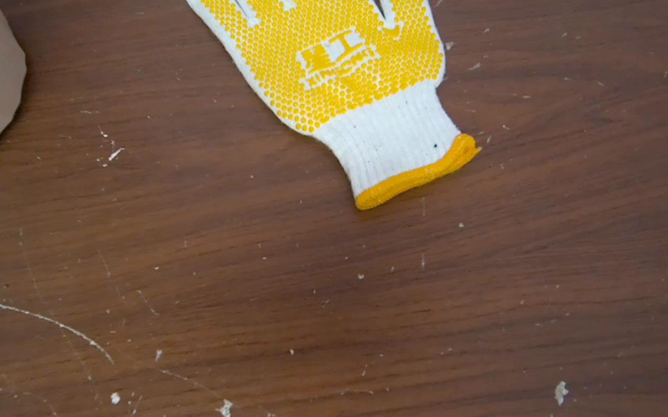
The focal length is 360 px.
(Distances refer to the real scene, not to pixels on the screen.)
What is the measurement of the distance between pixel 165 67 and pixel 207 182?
8.6 cm

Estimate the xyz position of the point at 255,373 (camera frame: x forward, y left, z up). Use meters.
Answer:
(0.173, 0.040, -0.078)

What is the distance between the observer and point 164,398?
165 mm

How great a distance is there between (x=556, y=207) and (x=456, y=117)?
0.243 ft

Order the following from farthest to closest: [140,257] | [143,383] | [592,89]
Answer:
[592,89] → [140,257] → [143,383]

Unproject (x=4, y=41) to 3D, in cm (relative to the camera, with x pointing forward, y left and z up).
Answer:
(20.8, 20.0, 9.4)

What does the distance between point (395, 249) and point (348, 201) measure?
0.121ft

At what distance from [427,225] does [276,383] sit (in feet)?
0.377

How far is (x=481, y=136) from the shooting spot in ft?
0.765

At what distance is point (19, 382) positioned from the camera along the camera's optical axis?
162 millimetres

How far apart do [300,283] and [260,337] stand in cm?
3.4

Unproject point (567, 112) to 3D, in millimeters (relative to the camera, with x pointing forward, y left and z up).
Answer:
(244, -141, 53)

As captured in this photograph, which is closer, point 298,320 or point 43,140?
point 298,320

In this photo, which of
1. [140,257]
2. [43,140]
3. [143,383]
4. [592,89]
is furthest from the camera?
[592,89]

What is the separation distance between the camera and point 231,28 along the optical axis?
0.243 meters

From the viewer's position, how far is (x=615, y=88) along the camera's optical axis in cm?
25.2

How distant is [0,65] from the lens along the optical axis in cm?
20.3

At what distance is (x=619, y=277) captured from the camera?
0.207 metres

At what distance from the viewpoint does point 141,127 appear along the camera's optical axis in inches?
8.67

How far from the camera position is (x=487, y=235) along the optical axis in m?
0.210

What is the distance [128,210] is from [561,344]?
0.797ft

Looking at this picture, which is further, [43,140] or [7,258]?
[43,140]

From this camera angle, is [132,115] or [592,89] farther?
[592,89]
